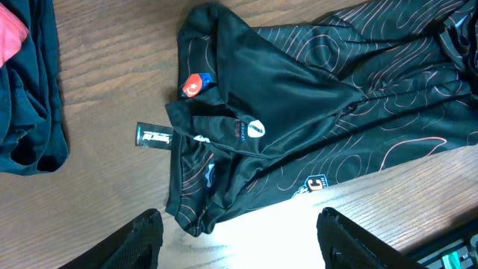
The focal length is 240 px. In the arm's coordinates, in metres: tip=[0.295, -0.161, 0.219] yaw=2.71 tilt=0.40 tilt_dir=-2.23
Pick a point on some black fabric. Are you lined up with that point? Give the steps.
Black fabric: at (33, 149)
Spot straight below the gripper: (224, 151)
Offset right in the picture ~ -0.218 m
Offset up in the picture ~ 0.004 m
Picture right, in the arm's axes = (cos(yaw), sin(yaw)) = (cos(2.71), sin(2.71)) = (-0.908, 0.418)
Picture up, in the arm's axes = (-sin(yaw), cos(yaw)) = (-0.418, -0.908)
Move = offset right * picture right + offset up * picture up = -0.218 * (-0.908, 0.418) + 0.004 * (-0.418, -0.908) = (0.196, -0.095) m
Target = tip + move = (0.295, -0.161) + (0.196, -0.095) = (0.491, -0.256) m
Length of the move = sqrt(0.196**2 + (-0.095)**2) = 0.218 m
Lined up (within 0.02 m)? 0.218 >= 0.02, so no
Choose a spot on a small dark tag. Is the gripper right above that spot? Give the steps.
Small dark tag: at (153, 134)
Spot straight below the gripper: (224, 151)
Offset right in the picture ~ -0.092 m
Offset up in the picture ~ 0.019 m
Picture right, in the arm's axes = (cos(yaw), sin(yaw)) = (cos(2.71), sin(2.71)) = (-0.908, 0.418)
Picture up, in the arm's axes = (-sin(yaw), cos(yaw)) = (-0.418, -0.908)
Move = offset right * picture right + offset up * picture up = -0.092 * (-0.908, 0.418) + 0.019 * (-0.418, -0.908) = (0.076, -0.056) m
Target = tip + move = (0.295, -0.161) + (0.076, -0.056) = (0.371, -0.217) m
Length of the move = sqrt(0.076**2 + (-0.056)**2) = 0.094 m
Lined up (within 0.02 m)? 0.094 >= 0.02, so no
